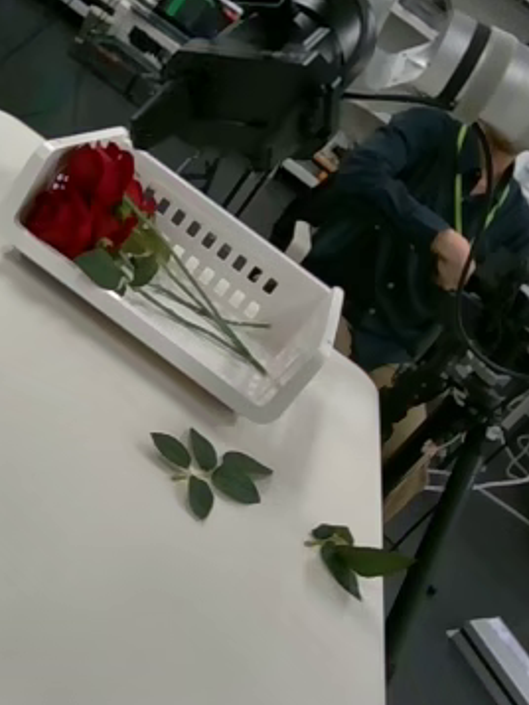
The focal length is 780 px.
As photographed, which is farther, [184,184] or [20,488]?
[184,184]

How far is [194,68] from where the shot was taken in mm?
495

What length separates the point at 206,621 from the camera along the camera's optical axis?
1.834 ft

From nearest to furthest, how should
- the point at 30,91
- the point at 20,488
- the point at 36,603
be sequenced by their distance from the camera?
1. the point at 36,603
2. the point at 20,488
3. the point at 30,91

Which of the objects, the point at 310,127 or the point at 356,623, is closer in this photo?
the point at 310,127

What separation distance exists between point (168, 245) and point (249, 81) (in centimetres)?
49.4

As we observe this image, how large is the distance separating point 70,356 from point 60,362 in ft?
0.066

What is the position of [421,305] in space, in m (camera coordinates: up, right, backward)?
(0.102, 0.332, -1.708)

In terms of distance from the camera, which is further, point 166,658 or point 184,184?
point 184,184

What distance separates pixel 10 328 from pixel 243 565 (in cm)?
29.7

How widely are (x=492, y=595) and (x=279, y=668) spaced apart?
2.282m

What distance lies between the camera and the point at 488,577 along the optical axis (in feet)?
8.974

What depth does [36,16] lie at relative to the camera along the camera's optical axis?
5058 millimetres

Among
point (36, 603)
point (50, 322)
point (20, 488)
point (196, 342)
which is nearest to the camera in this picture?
point (36, 603)

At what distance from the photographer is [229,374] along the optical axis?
0.893 m

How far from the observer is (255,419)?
0.796 meters

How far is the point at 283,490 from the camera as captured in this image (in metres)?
0.774

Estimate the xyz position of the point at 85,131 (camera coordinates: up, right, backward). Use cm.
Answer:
(112.8, -91.0, -386.2)

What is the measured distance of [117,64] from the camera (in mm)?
5179

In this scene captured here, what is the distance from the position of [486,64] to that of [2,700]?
0.588 metres

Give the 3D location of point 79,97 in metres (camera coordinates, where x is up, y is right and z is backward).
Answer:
(1.424, -1.029, -4.222)

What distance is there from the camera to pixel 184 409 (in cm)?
77.8

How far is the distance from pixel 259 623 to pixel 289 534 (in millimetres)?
133
